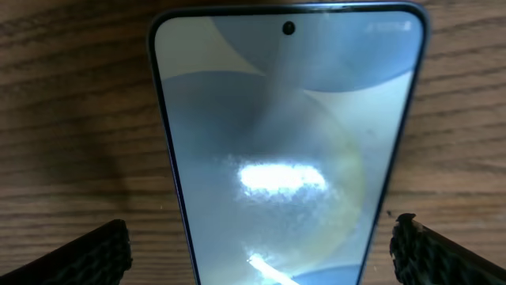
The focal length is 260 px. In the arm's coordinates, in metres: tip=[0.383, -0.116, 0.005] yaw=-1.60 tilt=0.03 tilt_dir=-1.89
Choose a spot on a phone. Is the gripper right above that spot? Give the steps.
Phone: at (285, 78)
Going straight down, the gripper lands at: (251, 219)
Offset right in the image ≈ 0.009 m
Offset up in the image ≈ 0.055 m
Image right, in the arm's axes = (cos(yaw), sin(yaw)) = (cos(-1.60), sin(-1.60)) = (-0.029, -1.000)
Image up, in the arm's axes = (-sin(yaw), cos(yaw)) = (1.000, -0.029)
Move = offset right * image right + offset up * image up = 0.009 * (-0.029, -1.000) + 0.055 * (1.000, -0.029) = (0.055, -0.011) m
Goal = tip + move = (0.383, -0.116) + (0.055, -0.011) = (0.438, -0.127) m
Distance to move = sqrt(0.055^2 + (-0.011)^2) = 0.056 m
Lined up (within 0.02 m)? 0.056 >= 0.02, so no
